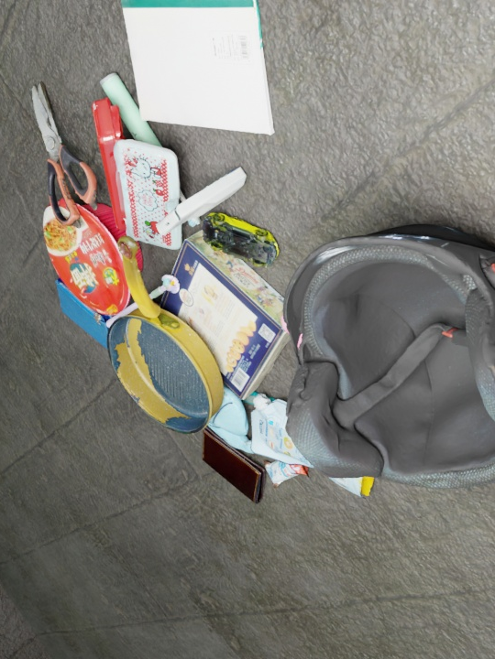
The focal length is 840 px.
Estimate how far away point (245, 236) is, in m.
1.033
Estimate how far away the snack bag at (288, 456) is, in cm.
115.0
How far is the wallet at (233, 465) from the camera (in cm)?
134.4
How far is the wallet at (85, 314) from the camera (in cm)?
142.2
